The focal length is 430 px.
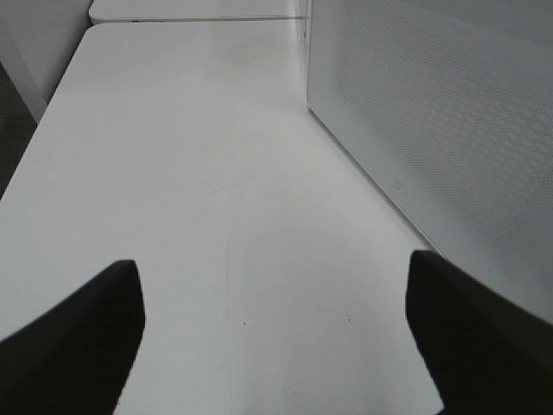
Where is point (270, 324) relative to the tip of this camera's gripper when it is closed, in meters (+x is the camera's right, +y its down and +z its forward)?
(-0.004, 0.084, 0.242)

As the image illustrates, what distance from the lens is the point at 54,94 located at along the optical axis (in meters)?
0.572

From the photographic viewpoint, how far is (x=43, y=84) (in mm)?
555

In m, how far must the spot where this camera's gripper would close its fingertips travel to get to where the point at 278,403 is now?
0.241

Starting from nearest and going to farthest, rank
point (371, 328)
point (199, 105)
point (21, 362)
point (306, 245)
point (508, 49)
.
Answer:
point (21, 362), point (508, 49), point (371, 328), point (306, 245), point (199, 105)

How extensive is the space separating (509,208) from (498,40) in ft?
0.410

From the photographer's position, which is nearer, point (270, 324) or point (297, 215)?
point (270, 324)

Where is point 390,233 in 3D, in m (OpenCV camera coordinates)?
(0.114, 0.045, 0.421)

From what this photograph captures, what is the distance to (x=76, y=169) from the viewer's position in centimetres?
48.4

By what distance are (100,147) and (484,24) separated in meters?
0.414

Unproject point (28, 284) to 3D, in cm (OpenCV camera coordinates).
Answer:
(-22.3, 8.7, 39.0)

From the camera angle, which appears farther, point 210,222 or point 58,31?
point 58,31

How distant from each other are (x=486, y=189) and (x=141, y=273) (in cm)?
30.5

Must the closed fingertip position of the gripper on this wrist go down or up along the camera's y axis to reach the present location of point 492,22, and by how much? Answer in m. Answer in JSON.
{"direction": "up", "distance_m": 0.137}

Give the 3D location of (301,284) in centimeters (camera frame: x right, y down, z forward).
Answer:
(2.4, 8.6, 38.7)

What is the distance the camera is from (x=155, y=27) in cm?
68.4

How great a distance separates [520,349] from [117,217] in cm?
41.9

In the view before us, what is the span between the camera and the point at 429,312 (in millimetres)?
107

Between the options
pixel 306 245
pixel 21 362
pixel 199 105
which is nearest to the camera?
pixel 21 362

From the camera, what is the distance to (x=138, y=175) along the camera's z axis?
47.7 cm

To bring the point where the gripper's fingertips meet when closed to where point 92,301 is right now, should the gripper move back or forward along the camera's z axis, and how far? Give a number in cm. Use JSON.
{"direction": "back", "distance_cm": 2.7}

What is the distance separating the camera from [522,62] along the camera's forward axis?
0.876ft

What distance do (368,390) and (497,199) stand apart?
6.94 inches

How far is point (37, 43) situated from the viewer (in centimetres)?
54.4

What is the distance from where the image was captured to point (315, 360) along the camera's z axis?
1.126 feet

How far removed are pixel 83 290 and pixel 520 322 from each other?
93 millimetres

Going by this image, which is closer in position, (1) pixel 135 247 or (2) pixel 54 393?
(2) pixel 54 393
